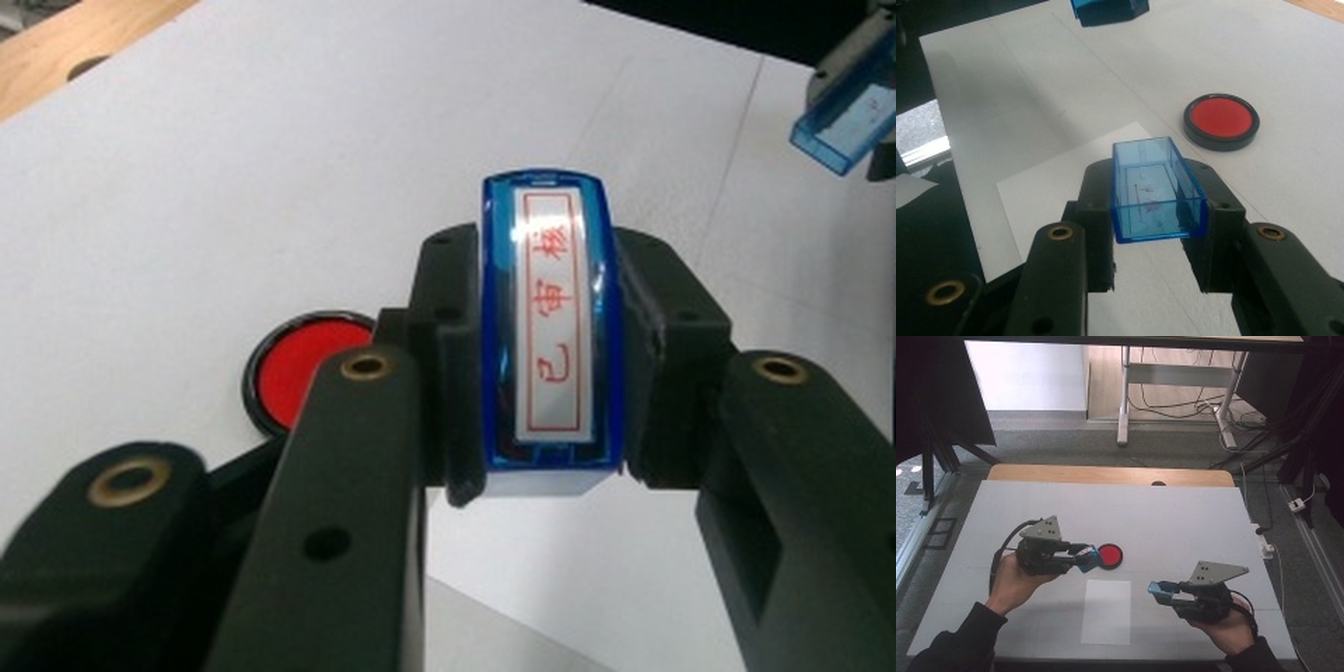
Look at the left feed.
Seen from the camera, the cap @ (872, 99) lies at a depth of 18 centimeters.
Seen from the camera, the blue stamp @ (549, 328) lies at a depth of 10 centimeters.
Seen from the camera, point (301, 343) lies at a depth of 27 centimeters.
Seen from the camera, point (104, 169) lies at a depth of 35 centimeters.
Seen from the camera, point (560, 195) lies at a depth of 11 centimeters.
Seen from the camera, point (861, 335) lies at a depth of 30 centimeters.
